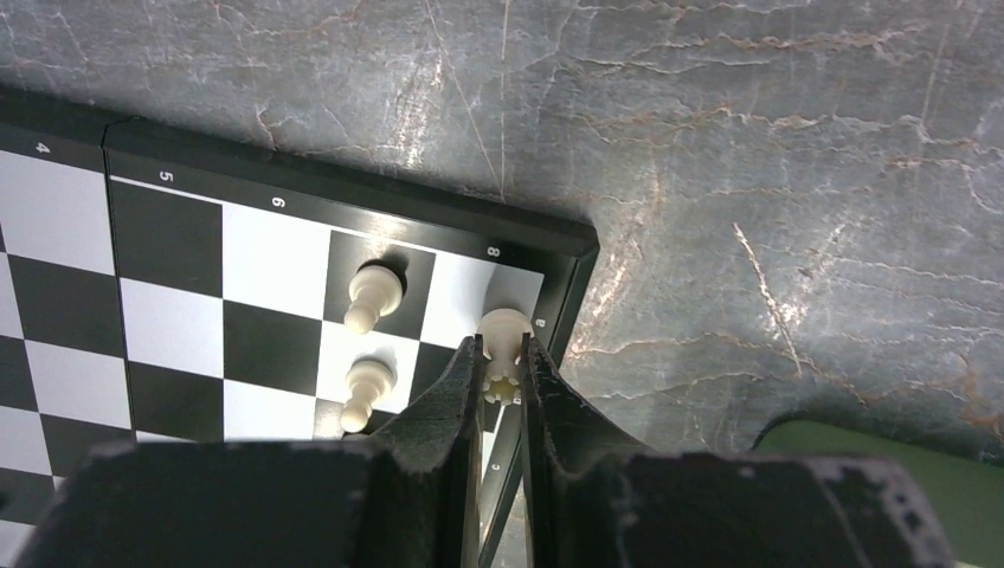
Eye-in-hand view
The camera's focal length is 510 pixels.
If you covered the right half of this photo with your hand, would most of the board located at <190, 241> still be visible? yes
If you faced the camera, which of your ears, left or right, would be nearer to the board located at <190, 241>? right
